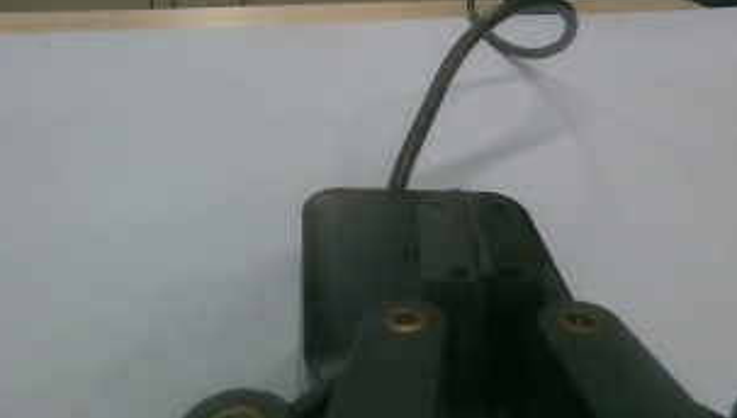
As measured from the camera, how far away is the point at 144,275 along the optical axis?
196 millimetres

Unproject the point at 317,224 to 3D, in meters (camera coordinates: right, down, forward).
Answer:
(-0.011, 0.003, 0.113)

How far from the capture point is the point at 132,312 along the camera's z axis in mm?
183

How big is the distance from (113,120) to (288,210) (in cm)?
11.0

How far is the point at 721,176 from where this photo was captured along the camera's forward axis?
10.97 inches

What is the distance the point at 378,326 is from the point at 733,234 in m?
0.240

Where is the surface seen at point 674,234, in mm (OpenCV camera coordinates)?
(143, 12, 234)

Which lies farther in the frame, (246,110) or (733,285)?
(246,110)

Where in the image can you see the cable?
(431, 115)

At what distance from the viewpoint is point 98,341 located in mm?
174

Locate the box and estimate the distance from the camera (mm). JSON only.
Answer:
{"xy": [366, 241], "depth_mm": 108}

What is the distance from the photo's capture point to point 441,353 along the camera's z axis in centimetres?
6.6

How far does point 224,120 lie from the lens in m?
0.279

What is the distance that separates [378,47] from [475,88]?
82mm

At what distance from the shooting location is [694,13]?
533 millimetres

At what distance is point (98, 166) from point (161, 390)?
122 millimetres

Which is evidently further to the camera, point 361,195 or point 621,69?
point 621,69

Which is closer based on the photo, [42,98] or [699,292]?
[699,292]

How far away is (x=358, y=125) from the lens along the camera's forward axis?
0.286 m
